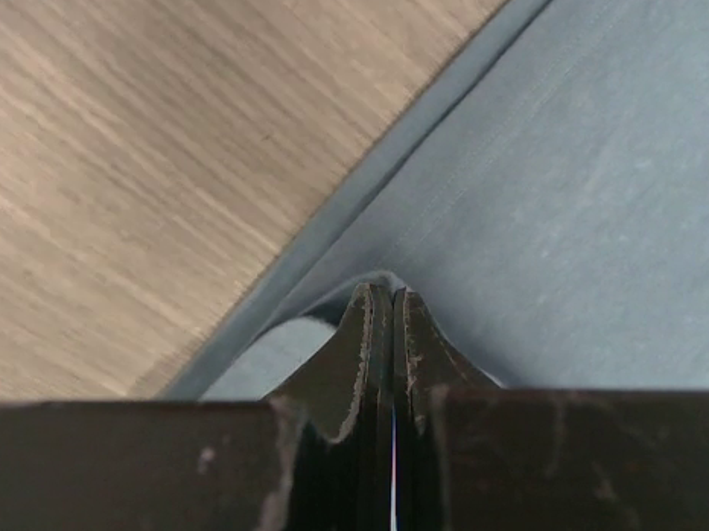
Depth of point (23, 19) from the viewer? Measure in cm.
15.8 cm.
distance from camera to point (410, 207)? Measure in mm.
191 mm.
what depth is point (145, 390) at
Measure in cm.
19.5 cm.
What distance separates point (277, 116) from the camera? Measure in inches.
6.9 in.
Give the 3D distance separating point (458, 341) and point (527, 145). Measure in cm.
7.1 cm.
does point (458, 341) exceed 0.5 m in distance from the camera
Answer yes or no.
No.
